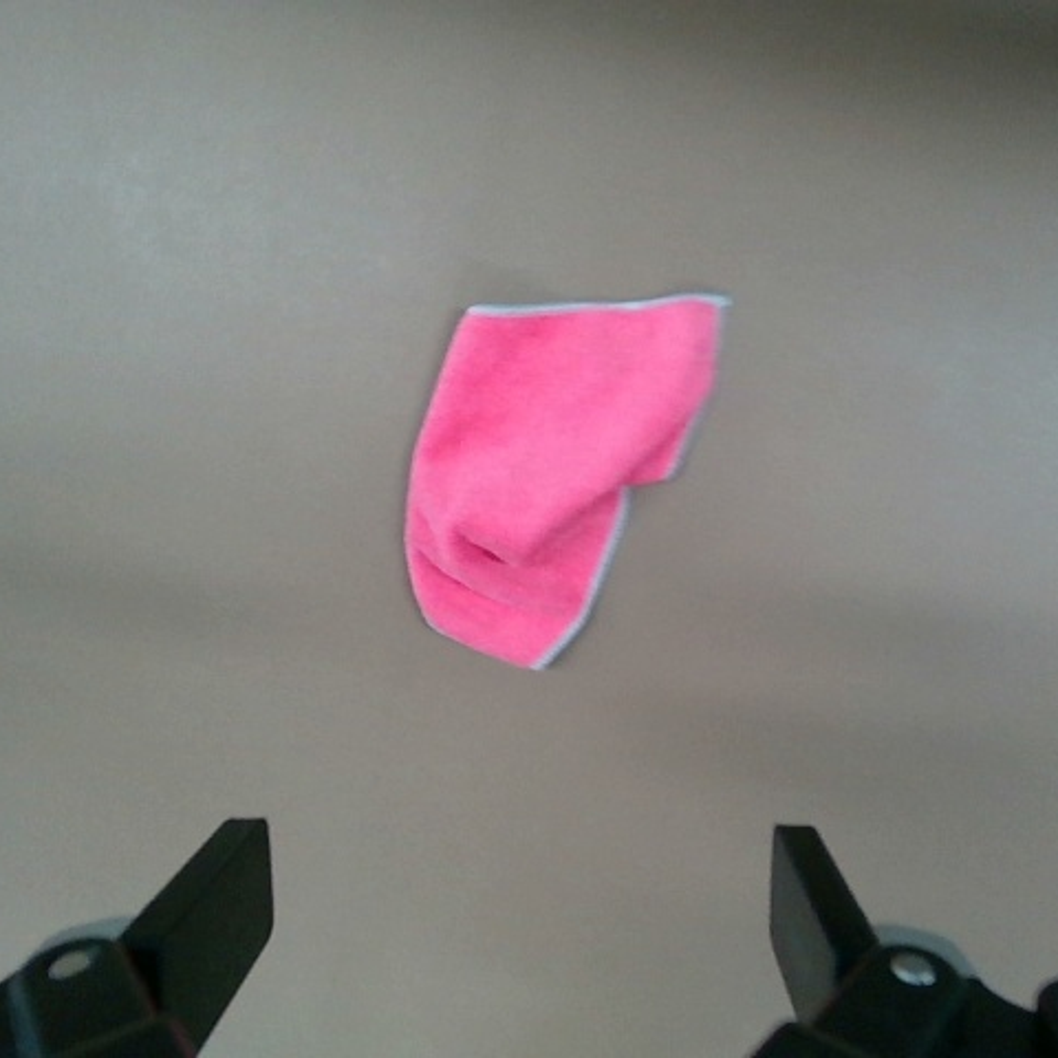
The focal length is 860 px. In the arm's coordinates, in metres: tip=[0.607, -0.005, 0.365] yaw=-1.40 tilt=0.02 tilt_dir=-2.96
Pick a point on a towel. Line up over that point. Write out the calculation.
Towel: pixel (567, 406)
Going straight down, the gripper lands at: (561, 551)
Offset right in the image ≈ 0.005 m
Offset up in the image ≈ 0.085 m
Image right, in the arm's axes = (cos(yaw), sin(yaw)) = (cos(-1.40), sin(-1.40)) = (0.170, -0.985)
Image up, in the arm's axes = (-sin(yaw), cos(yaw)) = (0.985, 0.170)
Move = offset right × image right + offset up × image up = 0.005 × (0.170, -0.985) + 0.085 × (0.985, 0.170) = (0.085, 0.010) m
Goal = tip + move = (0.607, -0.005) + (0.085, 0.010) = (0.692, 0.005) m
Distance to move = √(0.085² + 0.010²) = 0.086 m
Lined up already (within 0.02 m)? 0.086 ≥ 0.02, so no
